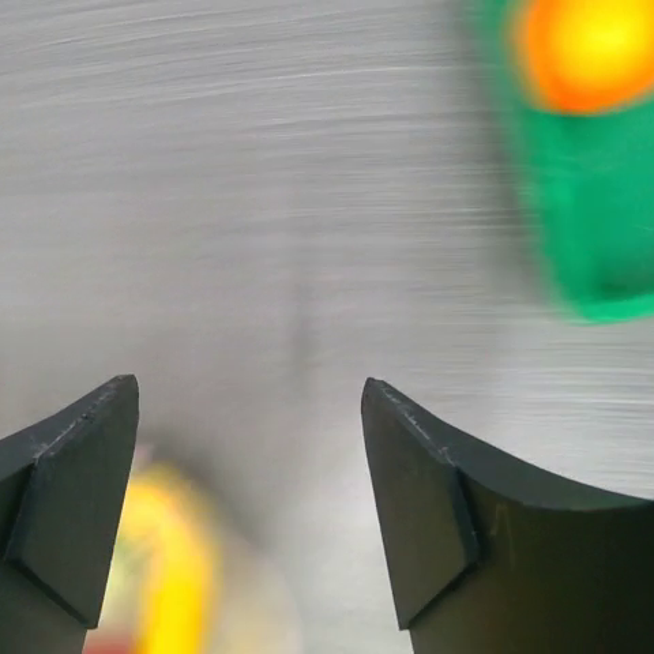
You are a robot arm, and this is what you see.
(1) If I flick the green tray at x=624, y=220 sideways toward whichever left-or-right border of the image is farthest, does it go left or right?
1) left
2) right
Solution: 1)
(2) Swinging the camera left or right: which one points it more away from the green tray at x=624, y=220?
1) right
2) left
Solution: 2)
